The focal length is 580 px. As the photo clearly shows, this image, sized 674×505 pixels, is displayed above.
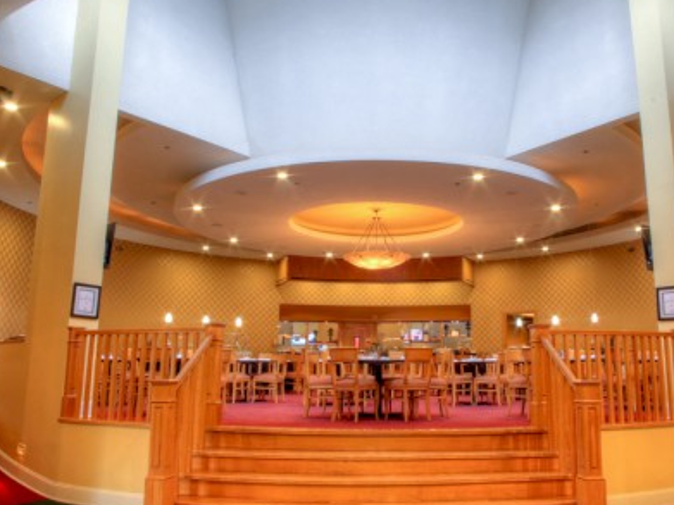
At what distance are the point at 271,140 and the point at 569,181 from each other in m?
5.15

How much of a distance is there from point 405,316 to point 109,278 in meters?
8.07

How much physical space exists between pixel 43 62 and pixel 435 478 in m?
6.22

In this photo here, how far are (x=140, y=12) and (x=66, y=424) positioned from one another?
5.40m

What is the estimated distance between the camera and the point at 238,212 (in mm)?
11266

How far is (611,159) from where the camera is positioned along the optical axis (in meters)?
8.88

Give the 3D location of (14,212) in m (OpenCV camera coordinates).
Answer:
(-6.55, -0.80, 12.30)

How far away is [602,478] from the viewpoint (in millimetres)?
4412

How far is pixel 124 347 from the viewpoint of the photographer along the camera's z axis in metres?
6.12

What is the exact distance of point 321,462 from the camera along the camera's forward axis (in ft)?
16.9

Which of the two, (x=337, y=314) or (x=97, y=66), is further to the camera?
(x=337, y=314)

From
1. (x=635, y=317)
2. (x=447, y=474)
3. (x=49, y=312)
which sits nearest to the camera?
(x=447, y=474)

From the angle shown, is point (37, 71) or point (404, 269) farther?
point (404, 269)

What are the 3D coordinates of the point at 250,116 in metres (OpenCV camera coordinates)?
(-1.33, -2.13, 9.25)

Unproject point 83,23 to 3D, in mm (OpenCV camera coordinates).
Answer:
(-3064, -2782, 7329)

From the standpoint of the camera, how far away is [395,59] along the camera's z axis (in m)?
8.69

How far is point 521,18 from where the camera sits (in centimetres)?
882

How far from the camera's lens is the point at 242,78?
30.4 ft

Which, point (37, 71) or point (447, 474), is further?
point (37, 71)

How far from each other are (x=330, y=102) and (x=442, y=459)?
5.68 m

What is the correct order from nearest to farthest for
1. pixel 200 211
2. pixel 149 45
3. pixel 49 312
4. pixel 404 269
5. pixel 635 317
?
pixel 49 312, pixel 149 45, pixel 200 211, pixel 635 317, pixel 404 269

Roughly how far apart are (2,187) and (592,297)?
44.4 feet

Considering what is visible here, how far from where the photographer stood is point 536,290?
1587 cm
